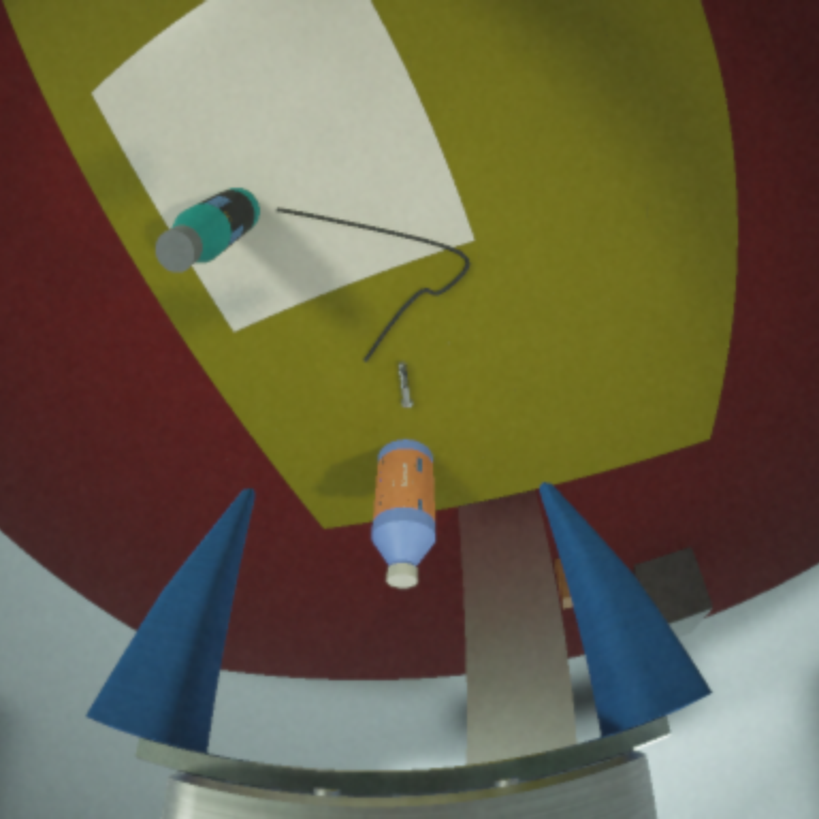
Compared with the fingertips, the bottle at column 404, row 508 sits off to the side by three centimetres right.
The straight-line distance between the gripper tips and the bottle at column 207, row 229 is twenty-two centimetres.
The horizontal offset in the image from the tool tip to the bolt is three centimetres right.
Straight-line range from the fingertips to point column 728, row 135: forty-five centimetres.
